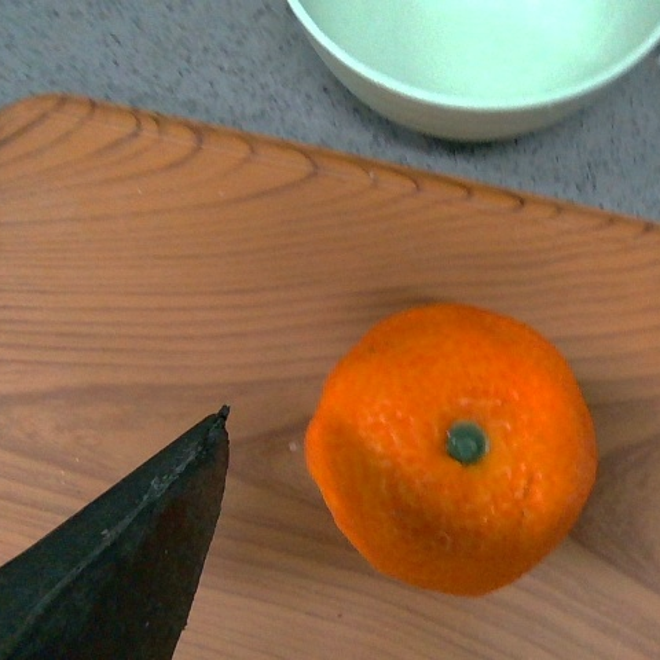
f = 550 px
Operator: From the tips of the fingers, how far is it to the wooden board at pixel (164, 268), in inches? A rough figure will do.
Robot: 5 in
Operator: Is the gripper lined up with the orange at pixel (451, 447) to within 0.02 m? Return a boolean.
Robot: true
